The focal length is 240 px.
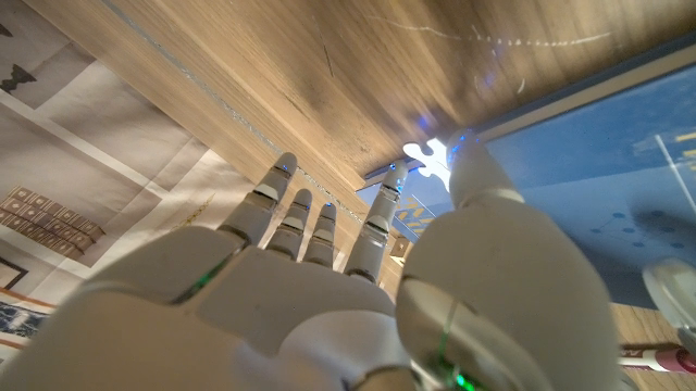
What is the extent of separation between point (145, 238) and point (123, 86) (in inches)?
10.51

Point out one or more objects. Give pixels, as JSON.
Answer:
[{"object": "pen", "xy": [653, 356]}]

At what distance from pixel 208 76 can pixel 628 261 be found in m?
0.38

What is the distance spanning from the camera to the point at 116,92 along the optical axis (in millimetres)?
449

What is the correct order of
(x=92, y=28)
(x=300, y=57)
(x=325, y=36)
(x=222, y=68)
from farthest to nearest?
(x=92, y=28) > (x=222, y=68) > (x=300, y=57) > (x=325, y=36)

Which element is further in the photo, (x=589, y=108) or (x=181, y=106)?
(x=181, y=106)

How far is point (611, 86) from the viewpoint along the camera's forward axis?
0.09 meters

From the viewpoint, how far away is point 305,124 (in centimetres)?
24.0

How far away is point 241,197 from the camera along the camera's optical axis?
1.763 feet

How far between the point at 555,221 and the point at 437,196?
0.07 meters

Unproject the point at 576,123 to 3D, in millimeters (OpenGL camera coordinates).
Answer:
(95, 31, -102)

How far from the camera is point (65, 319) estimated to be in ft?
0.15

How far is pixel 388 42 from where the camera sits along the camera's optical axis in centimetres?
13.2

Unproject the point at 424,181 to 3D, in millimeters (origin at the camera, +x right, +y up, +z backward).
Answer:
(54, 15, -182)

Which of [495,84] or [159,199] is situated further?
[159,199]

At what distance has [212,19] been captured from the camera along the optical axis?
7.41 inches

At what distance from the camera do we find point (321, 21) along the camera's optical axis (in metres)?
0.14

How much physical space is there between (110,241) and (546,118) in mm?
601
